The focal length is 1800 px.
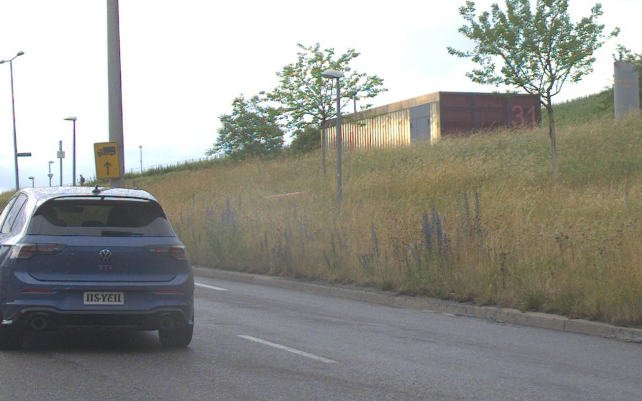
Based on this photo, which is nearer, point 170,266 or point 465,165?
point 170,266

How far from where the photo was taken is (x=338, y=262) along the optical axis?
1083 inches

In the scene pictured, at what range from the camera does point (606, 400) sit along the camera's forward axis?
12659 mm

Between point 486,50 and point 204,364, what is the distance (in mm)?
29381

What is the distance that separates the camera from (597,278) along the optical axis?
805 inches

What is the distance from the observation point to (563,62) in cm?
4300

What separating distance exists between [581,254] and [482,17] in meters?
22.8

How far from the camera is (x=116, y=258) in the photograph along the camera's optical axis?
1497 cm

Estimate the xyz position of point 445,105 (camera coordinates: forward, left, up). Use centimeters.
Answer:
(7156, -497, 375)

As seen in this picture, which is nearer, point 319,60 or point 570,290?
point 570,290

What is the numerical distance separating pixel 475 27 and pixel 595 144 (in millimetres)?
7651

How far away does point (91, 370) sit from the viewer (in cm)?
1413

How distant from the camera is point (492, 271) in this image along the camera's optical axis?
74.7ft

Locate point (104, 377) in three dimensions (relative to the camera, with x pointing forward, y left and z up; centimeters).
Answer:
(1360, 163, -132)

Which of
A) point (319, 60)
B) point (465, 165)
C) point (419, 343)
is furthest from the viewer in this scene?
point (319, 60)

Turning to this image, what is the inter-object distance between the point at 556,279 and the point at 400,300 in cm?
321

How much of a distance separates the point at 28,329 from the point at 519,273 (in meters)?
8.38

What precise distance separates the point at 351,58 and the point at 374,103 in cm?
171

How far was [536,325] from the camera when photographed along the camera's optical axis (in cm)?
2004

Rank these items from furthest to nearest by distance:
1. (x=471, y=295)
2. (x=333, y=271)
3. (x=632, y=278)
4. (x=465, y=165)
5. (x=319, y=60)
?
1. (x=319, y=60)
2. (x=465, y=165)
3. (x=333, y=271)
4. (x=471, y=295)
5. (x=632, y=278)

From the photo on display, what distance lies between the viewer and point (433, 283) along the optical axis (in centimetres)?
2379

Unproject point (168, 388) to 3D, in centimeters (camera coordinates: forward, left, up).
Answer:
(1285, 108, -133)

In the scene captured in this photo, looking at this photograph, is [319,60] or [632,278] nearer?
[632,278]
